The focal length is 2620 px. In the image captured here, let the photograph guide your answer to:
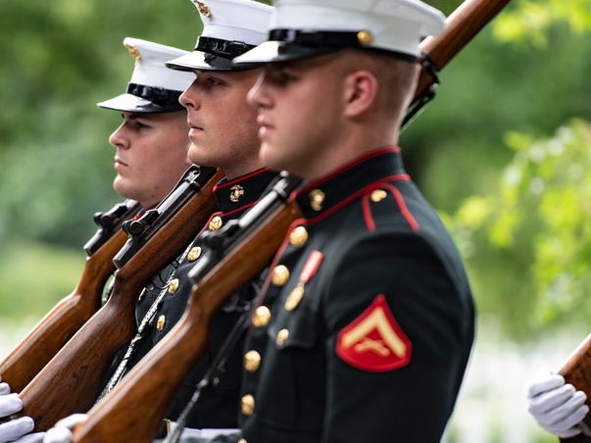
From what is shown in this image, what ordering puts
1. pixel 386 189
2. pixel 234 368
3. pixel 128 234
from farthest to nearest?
pixel 128 234 → pixel 234 368 → pixel 386 189

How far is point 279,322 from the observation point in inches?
213

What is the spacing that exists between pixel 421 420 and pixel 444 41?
2135mm

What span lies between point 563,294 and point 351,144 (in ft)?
28.6

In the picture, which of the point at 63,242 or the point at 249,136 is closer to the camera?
the point at 249,136

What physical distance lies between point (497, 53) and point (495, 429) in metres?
4.43

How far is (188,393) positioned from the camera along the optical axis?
7.71 metres

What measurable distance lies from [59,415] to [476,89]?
62.5 feet

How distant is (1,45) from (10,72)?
3.90ft

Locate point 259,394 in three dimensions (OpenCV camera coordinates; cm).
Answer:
(-8, 36, 544)

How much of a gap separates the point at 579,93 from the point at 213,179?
58.6 feet

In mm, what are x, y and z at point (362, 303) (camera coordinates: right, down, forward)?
(130, 160, 5116)

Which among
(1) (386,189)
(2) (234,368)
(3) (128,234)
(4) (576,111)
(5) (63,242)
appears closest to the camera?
(1) (386,189)

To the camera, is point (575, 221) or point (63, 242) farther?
point (63, 242)

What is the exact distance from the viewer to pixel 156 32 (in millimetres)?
26564

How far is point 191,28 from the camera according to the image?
2622 cm

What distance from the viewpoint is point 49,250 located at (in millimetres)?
66241

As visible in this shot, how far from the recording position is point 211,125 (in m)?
7.69

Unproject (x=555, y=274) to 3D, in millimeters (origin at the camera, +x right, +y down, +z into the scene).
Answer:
(1451, 298, 14620)

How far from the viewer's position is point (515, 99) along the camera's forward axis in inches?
1032

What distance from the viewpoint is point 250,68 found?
7592 mm

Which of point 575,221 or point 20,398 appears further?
point 575,221

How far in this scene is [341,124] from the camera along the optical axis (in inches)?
216
